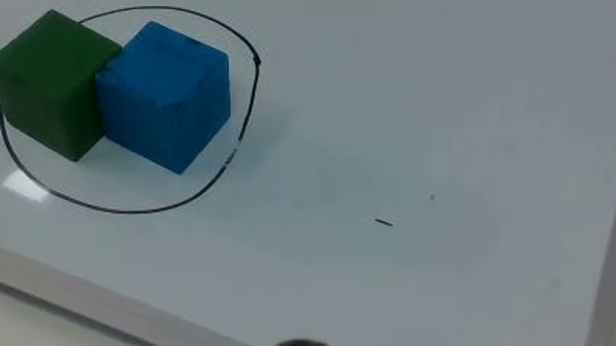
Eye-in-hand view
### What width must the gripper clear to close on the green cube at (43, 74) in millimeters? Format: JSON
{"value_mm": 57}

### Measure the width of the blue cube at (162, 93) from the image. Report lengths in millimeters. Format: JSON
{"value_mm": 69}

